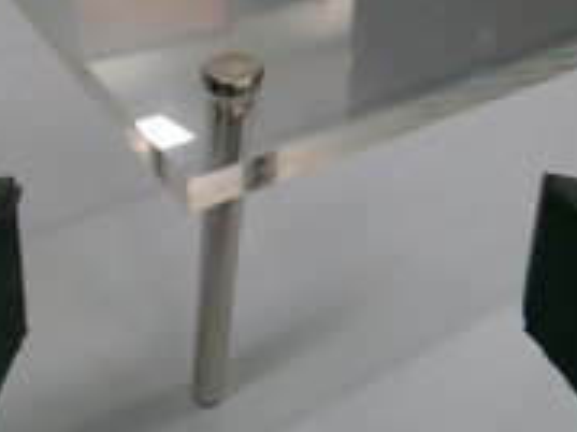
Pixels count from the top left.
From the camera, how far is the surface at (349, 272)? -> 15.5 cm
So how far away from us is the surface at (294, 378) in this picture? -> 13.8 cm
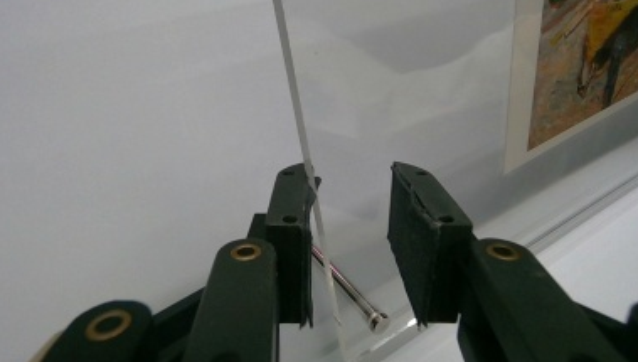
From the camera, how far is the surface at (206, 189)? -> 19.3 cm
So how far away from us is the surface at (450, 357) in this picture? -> 15.0 cm
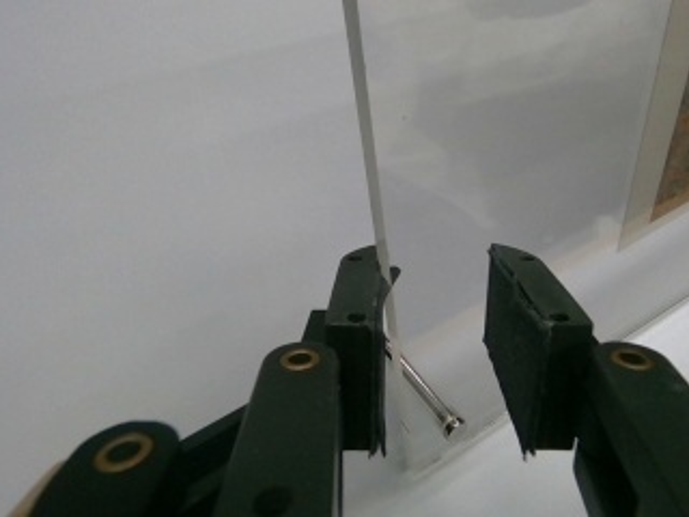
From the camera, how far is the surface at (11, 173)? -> 22.9 cm
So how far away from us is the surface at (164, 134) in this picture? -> 24.6 cm
